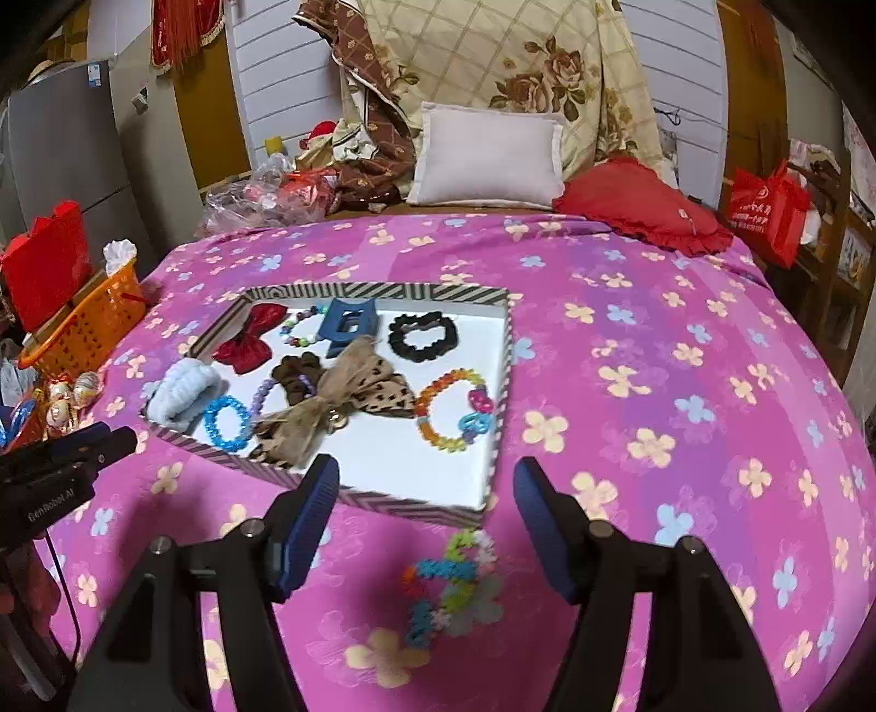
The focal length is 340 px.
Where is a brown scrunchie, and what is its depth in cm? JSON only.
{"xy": [293, 367], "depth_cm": 27.9}
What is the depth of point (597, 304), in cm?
34.9
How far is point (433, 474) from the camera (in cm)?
22.2
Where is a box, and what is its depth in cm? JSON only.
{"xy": [390, 470], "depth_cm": 22.7}
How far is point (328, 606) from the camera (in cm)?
15.9
